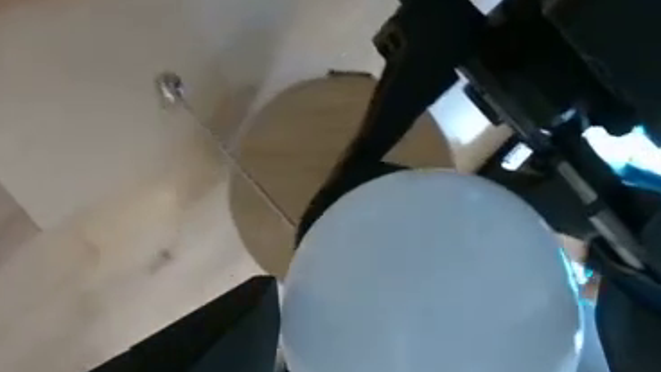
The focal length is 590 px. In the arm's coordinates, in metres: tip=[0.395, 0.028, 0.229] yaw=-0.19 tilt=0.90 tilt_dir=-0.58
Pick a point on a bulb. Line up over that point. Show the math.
Bulb: at (430, 315)
Where the gripper would land: (444, 299)
Offset right in the image ≈ -0.007 m
Offset up in the image ≈ 0.003 m
Image right, in the arm's axes = (cos(yaw), sin(yaw)) = (cos(-0.19), sin(-0.19)) = (0.982, -0.189)
Image up, in the arm's axes = (-sin(yaw), cos(yaw)) = (0.189, 0.982)
Move = offset right · image right + offset up · image up = -0.007 · (0.982, -0.189) + 0.003 · (0.189, 0.982) = (-0.006, 0.004) m
Target = tip + move = (0.395, 0.028) + (-0.006, 0.004) = (0.389, 0.032) m
Length of the move = √((-0.006)² + 0.004²) = 0.007 m
Lined up already (within 0.02 m)? 0.007 < 0.02, so yes
